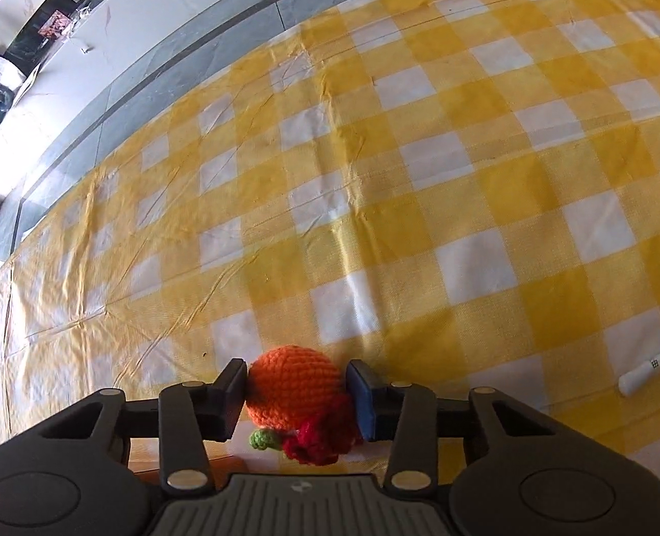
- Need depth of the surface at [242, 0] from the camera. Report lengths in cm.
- 102.1 centimetres
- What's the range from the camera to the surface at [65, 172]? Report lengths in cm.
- 121.0 centimetres
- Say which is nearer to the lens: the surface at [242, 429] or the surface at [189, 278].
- the surface at [242, 429]
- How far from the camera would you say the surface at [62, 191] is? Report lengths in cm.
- 116.9 centimetres
